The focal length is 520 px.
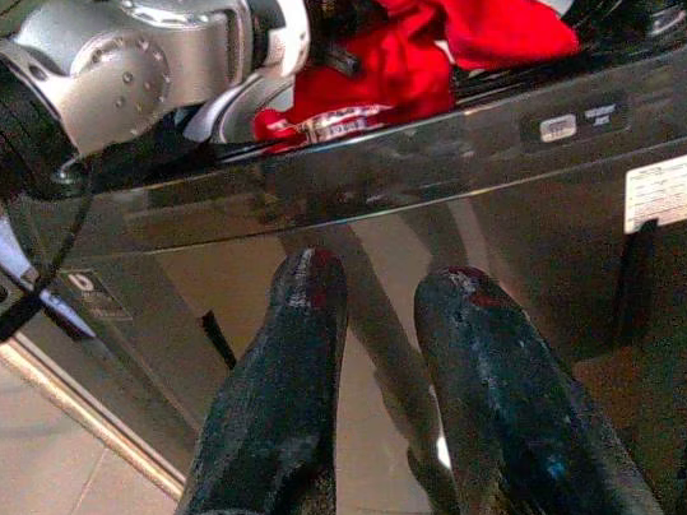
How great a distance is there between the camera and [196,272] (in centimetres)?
39.3

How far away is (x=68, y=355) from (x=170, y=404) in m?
0.116

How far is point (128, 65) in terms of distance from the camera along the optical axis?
22.4 cm

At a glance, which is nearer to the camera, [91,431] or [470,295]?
[470,295]

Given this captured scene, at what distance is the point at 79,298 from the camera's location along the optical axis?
0.451m

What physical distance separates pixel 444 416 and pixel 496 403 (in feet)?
0.085

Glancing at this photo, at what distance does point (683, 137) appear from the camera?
10.56 inches

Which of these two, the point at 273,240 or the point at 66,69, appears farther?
the point at 273,240

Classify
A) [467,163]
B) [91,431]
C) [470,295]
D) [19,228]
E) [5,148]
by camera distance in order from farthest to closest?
1. [91,431]
2. [19,228]
3. [467,163]
4. [5,148]
5. [470,295]

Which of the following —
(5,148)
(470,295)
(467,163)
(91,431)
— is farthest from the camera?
(91,431)

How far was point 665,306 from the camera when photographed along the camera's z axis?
342mm

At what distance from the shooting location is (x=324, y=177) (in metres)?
0.315

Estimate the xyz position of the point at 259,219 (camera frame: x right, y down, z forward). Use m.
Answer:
(-0.056, -0.025, 0.347)

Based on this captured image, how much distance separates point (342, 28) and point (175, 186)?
15.1 centimetres

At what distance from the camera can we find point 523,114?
0.898 ft

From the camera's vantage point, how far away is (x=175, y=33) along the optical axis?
0.785 feet

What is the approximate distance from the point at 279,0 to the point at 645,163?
0.728 ft

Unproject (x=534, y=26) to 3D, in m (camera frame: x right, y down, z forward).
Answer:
(0.110, -0.133, 0.293)

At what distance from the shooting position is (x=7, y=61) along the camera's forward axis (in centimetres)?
20.2

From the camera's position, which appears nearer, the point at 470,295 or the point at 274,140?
the point at 470,295

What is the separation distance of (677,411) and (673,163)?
0.777 feet

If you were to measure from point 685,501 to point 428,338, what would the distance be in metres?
0.567

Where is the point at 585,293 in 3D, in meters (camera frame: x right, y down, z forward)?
(0.161, 0.024, 0.343)
